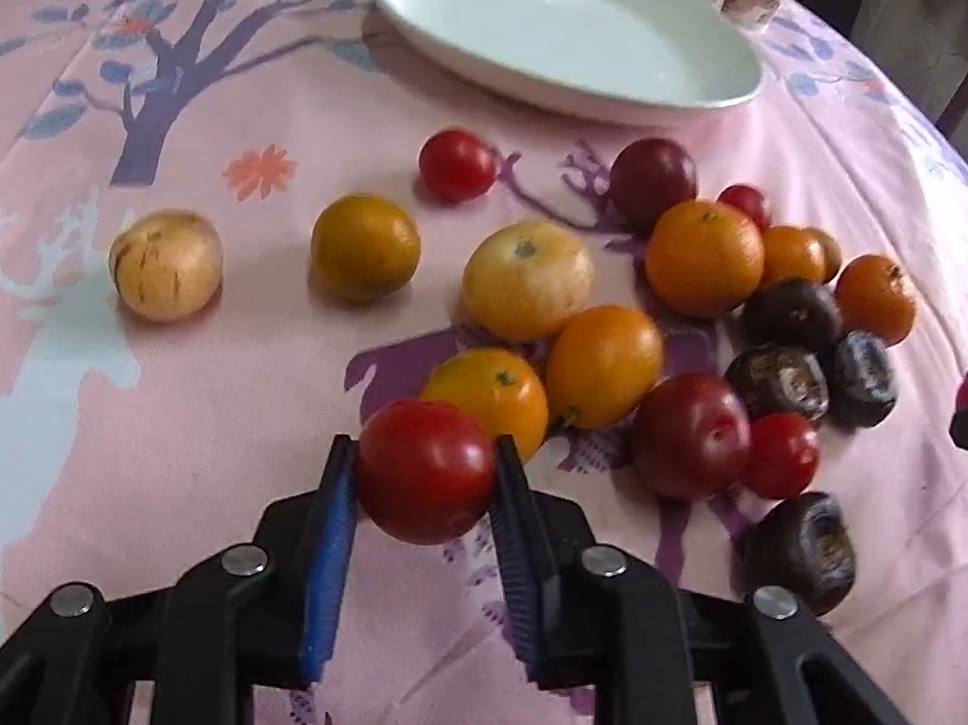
Tell me if the red tomato would slide into a 1 cm opening without touching the sides. Yes or no? -> No.
Camera distance of the empty white plate? No need to be exact. Reply in plain English. -> Estimated at 35 cm.
In three-dimensional space, how far apart are the red tomato seen at (424, 469) and the empty white plate seen at (570, 26)? No need to be exact. Reply in plain English. -> About 34 cm apart.
